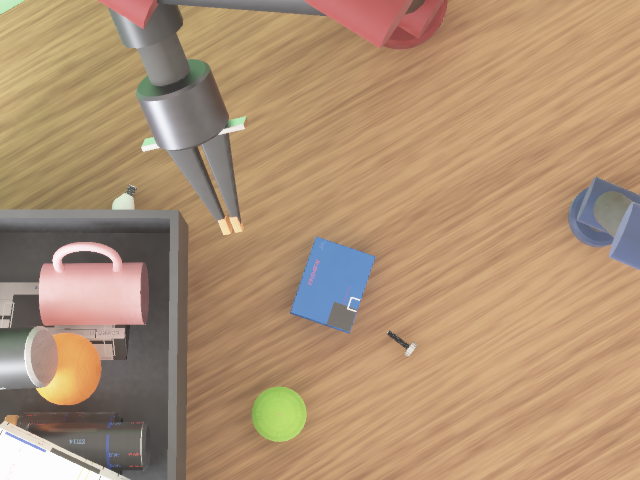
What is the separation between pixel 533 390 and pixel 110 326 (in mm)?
493

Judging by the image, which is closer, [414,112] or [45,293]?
[45,293]

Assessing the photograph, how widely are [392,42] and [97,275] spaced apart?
44.0cm

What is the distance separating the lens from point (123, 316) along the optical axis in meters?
2.176

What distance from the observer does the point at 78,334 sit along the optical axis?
221.0cm

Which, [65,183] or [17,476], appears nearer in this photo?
[17,476]

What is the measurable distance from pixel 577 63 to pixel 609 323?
1.009 feet

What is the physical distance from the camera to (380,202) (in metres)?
2.307

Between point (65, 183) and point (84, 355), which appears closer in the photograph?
point (84, 355)

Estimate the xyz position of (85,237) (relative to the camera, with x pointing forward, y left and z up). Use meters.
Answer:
(2.299, 0.273, 0.003)

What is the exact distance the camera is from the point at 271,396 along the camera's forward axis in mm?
2235

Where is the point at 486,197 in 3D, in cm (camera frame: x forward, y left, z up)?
(230.8, -19.4, 5.0)

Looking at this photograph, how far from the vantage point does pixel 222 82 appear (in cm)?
231.9

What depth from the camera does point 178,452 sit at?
2.145 m

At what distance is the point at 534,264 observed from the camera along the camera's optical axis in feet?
7.550

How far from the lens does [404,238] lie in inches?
90.68

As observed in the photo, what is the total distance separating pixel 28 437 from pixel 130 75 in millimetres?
471
